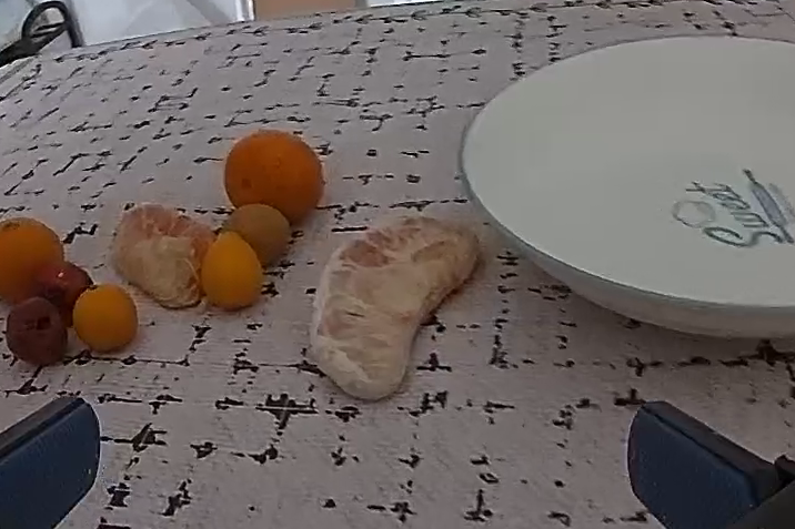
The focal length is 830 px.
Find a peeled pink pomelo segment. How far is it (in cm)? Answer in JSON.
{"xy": [388, 278], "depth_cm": 29.0}
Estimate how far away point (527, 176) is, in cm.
32.4
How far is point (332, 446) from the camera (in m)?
0.244
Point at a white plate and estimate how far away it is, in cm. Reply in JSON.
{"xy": [696, 183], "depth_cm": 32.5}
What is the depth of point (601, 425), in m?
0.232
